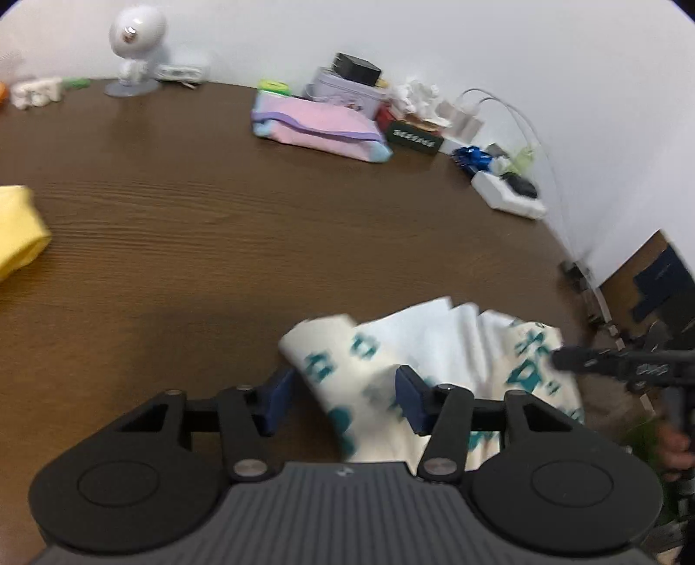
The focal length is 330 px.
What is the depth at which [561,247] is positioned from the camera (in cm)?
47.5

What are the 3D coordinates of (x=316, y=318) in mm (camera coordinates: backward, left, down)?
(-203, 19, 16)

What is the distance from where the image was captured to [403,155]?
42.4 cm

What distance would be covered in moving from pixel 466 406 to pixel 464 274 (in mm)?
227

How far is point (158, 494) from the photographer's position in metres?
0.044

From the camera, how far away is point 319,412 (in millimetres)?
166

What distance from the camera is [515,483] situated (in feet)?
0.158

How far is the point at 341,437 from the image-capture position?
0.146 m

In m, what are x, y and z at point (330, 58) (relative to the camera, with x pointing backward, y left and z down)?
(-0.425, 0.025, -0.376)

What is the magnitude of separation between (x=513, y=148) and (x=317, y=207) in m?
0.538

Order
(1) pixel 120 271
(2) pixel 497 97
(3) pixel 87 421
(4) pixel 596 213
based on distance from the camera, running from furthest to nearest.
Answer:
(4) pixel 596 213, (2) pixel 497 97, (1) pixel 120 271, (3) pixel 87 421

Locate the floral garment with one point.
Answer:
(391, 347)

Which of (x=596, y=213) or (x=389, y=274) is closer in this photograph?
(x=389, y=274)

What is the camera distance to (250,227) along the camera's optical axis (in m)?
0.229

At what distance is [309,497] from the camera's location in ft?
0.164

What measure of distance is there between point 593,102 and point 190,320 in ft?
2.750

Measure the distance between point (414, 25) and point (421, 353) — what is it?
50.6cm

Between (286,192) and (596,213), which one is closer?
(286,192)
